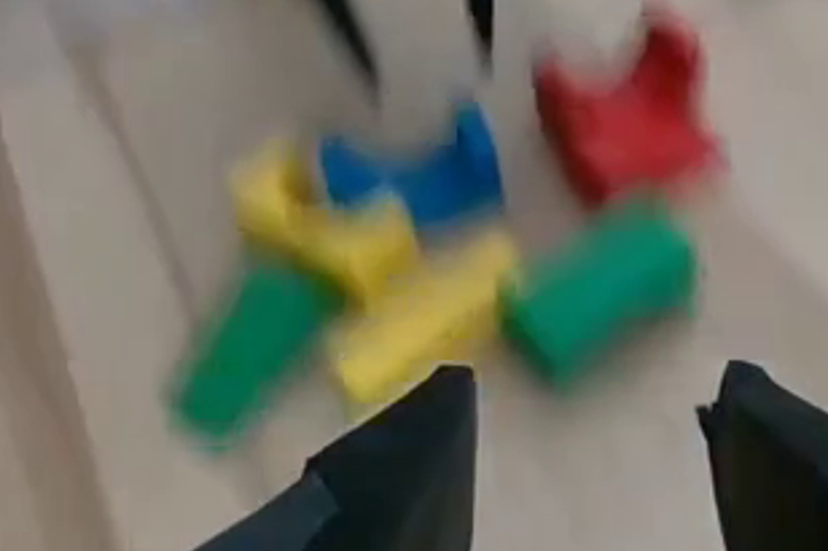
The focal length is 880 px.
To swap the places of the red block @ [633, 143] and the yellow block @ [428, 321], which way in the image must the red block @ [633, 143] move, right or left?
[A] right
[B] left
B
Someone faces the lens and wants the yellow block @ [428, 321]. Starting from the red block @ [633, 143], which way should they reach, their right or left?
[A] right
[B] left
A
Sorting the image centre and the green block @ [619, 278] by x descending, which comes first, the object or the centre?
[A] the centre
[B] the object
B
